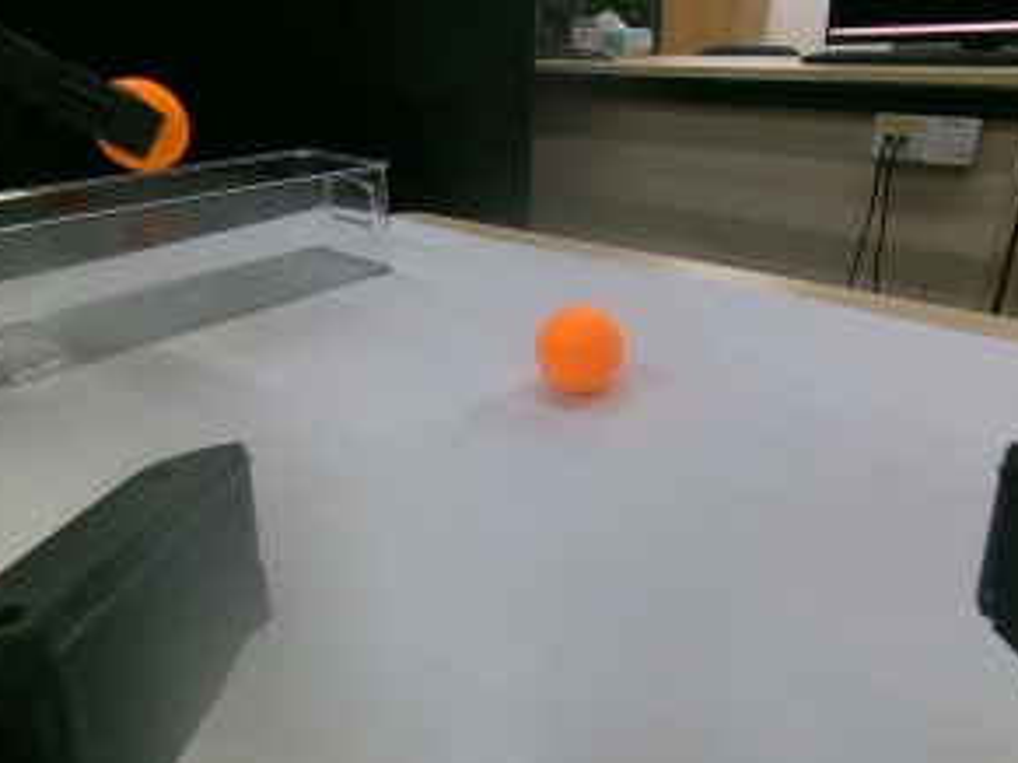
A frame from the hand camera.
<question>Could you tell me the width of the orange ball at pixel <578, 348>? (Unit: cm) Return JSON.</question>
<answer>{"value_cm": 3.7}</answer>
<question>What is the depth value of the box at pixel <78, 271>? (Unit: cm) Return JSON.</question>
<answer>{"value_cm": 37.2}</answer>
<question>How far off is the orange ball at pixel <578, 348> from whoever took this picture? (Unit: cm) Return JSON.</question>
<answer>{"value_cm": 33.1}</answer>
